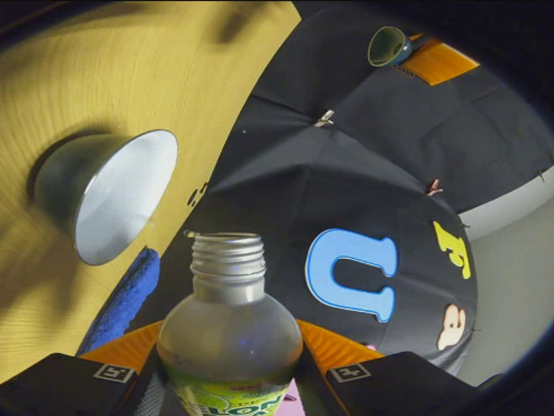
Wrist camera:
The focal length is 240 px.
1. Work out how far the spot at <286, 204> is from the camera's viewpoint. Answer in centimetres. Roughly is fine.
66cm.
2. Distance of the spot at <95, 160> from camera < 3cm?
No.
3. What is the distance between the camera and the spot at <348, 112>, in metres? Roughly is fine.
0.64m.
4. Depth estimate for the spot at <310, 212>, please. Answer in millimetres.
665mm.
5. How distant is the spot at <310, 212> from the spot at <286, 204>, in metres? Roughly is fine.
0.07m.
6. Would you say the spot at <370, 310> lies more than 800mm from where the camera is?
No.
